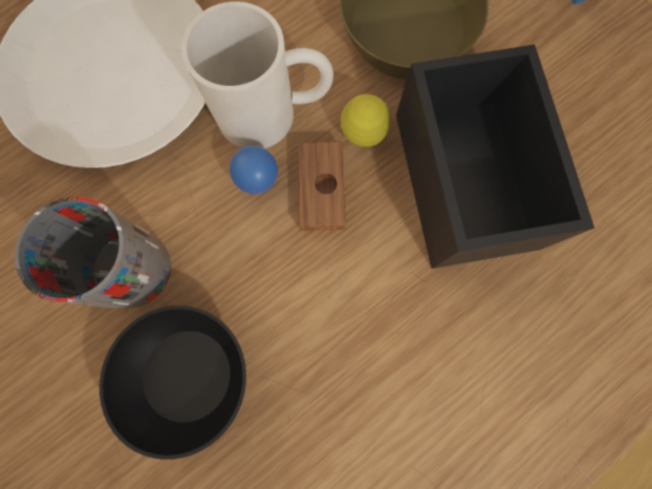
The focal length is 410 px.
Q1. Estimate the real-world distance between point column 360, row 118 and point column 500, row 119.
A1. 12.9 centimeters

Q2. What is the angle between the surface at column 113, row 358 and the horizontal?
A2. 71 degrees

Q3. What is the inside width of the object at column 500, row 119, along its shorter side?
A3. 7.9 centimeters

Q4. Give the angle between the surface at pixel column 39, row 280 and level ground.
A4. 90 degrees

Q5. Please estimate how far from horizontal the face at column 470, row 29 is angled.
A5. 66 degrees

